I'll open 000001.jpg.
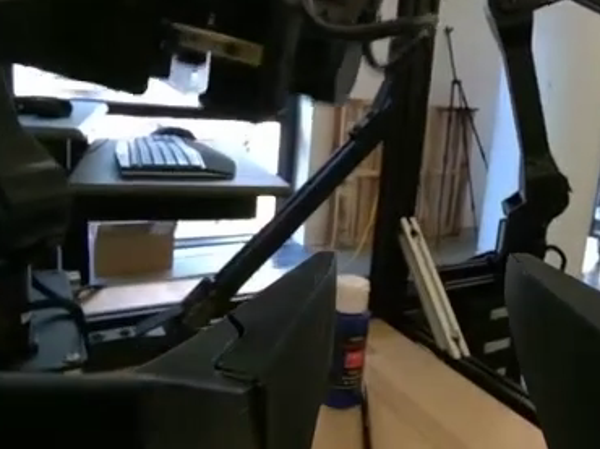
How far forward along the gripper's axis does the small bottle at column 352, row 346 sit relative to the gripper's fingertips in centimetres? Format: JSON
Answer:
{"estimate_cm": 23}
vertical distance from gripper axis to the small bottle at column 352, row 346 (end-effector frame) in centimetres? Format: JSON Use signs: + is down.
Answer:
{"down_cm": 19}
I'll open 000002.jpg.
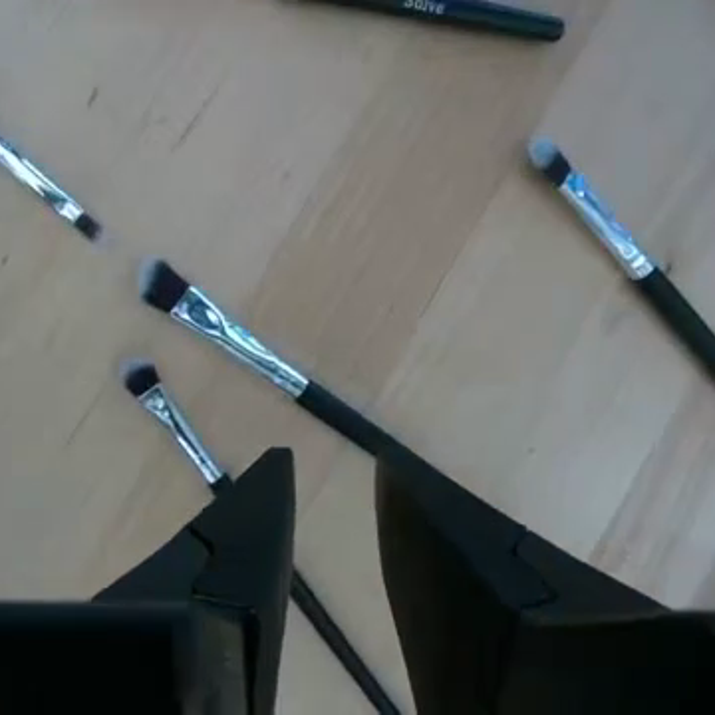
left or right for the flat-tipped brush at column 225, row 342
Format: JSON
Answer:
{"estimate": "left"}
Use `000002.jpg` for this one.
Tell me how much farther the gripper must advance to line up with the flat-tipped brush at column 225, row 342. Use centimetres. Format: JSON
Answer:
{"estimate_cm": 7}
